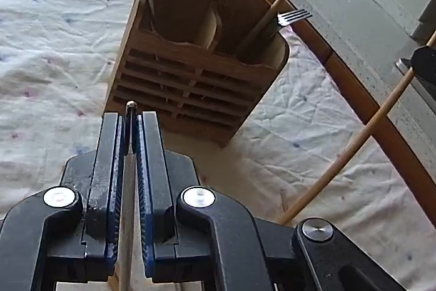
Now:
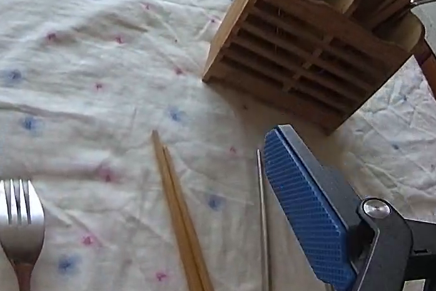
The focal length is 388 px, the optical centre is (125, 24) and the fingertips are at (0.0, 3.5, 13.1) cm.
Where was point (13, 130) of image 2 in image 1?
out of view
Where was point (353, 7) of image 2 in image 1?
[215, 43]
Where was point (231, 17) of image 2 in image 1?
[117, 62]
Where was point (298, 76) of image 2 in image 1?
[181, 104]
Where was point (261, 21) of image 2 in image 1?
[138, 66]
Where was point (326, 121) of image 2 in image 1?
[217, 135]
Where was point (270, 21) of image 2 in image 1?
[146, 65]
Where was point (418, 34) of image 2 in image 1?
[283, 53]
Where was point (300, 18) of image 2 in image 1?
[171, 59]
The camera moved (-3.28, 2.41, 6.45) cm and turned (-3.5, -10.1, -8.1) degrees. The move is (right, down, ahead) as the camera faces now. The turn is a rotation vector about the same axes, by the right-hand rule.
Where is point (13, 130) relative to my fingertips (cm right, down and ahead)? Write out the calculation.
In image 1: out of view, so can't triangulate
Estimated depth ≈ 24.1 cm
Right of the camera ≈ -7.3 cm
Down from the camera ≈ 6.9 cm
From the fingertips = (right, down, depth) - fingertips = (-7.3, 6.9, 24.1) - (0.0, 3.5, 13.1) = (-7.3, 3.4, 11.0) cm
Would the fingertips close on that exact spot? no
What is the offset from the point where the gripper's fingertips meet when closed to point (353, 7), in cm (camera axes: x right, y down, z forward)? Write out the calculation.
In image 1: (215, 43)
Lens distortion: too large to triangulate
Estimated depth ≈ 24.1 cm
Right of the camera ≈ 16.3 cm
Down from the camera ≈ -1.2 cm
From the fingertips = (right, down, depth) - fingertips = (16.3, -1.2, 24.1) - (0.0, 3.5, 13.1) = (16.3, -4.7, 11.0) cm
Would the fingertips close on that exact spot? no
